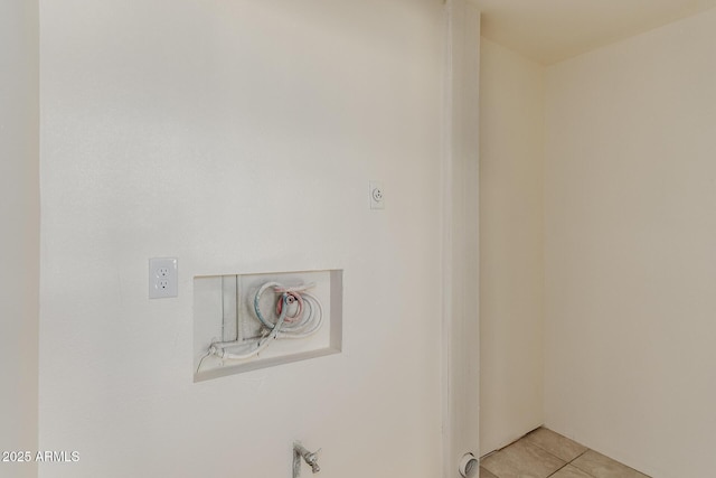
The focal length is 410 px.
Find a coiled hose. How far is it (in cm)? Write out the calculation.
Pixel: (285, 322)
Edge pixels: (217, 356), (317, 298)
Apparent size = √((317 − 217)² + (356 − 298)²) = 116 px
Real size ≈ 39.0 cm
Depth = focal length × real size ÷ apparent size = 410 × 39.0 ÷ 116 = 137.8 cm
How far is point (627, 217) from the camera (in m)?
1.852
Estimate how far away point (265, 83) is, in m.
1.292
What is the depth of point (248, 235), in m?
1.268
